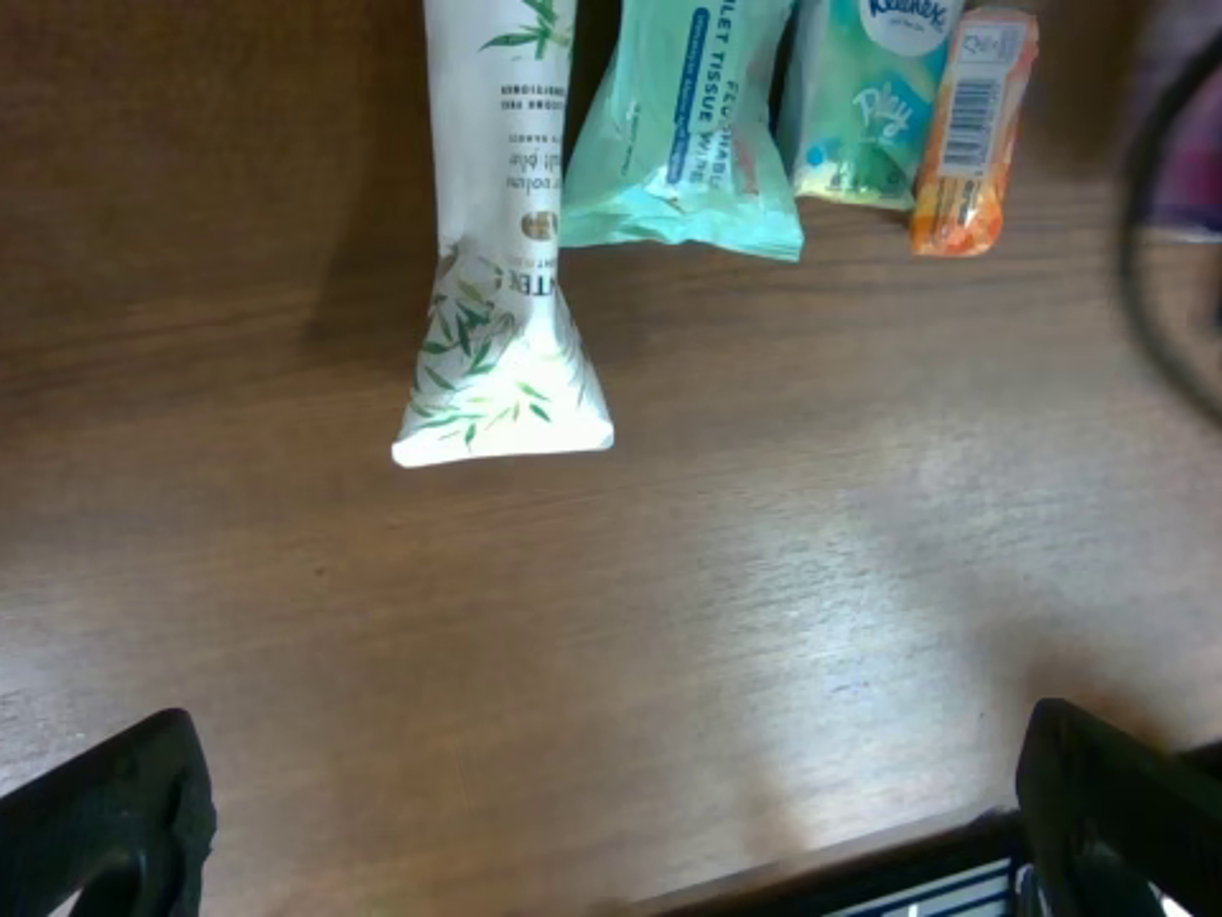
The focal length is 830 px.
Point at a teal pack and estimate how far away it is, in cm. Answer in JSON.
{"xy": [696, 128], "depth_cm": 24.9}
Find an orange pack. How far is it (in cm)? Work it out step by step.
Position in the image: (966, 138)
Opposite edges: (934, 125), (1014, 141)
Apparent size = √((1014 − 934)² + (141 − 125)²) = 82 px
True size ≈ 2.6 cm
Depth = focal length × true size / apparent size = 830 × 2.6 / 82 = 26.3 cm
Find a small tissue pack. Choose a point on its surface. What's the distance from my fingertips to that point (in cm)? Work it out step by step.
Where the fingertips would meet: at (610, 752), depth ≈ 9.5 cm
Small tissue pack: at (884, 105), depth ≈ 27.0 cm
Ahead = object depth − fingertip depth = 27.0 − 9.5 = 17.5 cm
Right of the fingertips ≈ 8.8 cm
Down from the fingertips ≈ -15.0 cm
Total distance = √(ahead² + right² + down²) = √(17.5² + 8.8² + (-15.0)²) = 24.7 cm
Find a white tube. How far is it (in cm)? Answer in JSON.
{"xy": [502, 227], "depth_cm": 23.9}
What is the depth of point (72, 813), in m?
0.071
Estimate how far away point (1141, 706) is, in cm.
47.0
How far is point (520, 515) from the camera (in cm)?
32.5
